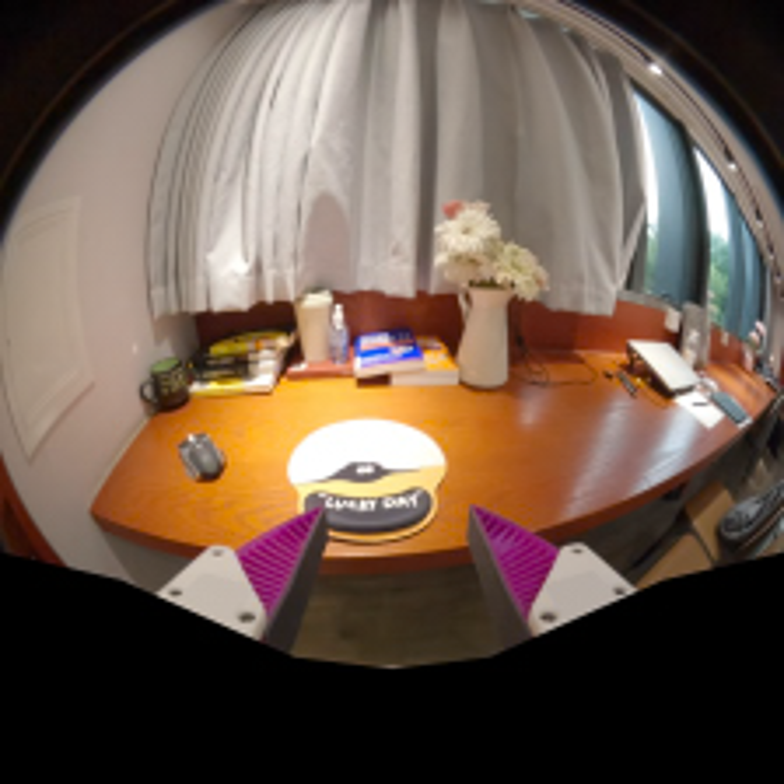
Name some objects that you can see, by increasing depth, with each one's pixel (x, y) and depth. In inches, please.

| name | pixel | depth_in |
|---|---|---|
| computer mouse | [201, 456] | 15.6 |
| mouse pad | [376, 481] | 16.2 |
| dark mug | [166, 386] | 20.7 |
| white flower vase | [484, 334] | 24.5 |
| beige tumbler | [313, 313] | 25.8 |
| book | [439, 369] | 26.1 |
| clear plastic bottle | [341, 337] | 26.6 |
| book | [327, 369] | 27.2 |
| book | [397, 351] | 27.3 |

